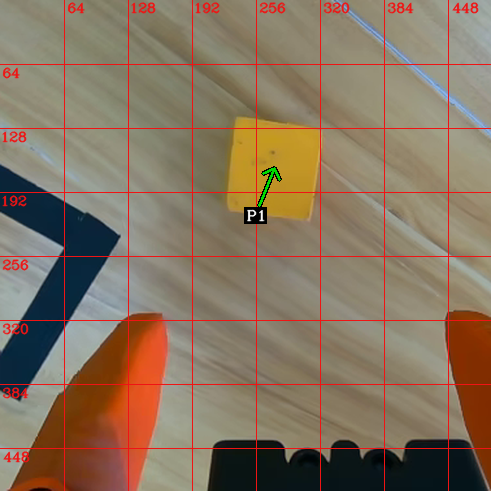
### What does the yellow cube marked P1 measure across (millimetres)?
Approx. 40 millimetres

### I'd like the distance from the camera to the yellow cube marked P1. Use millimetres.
Approx. 222 millimetres

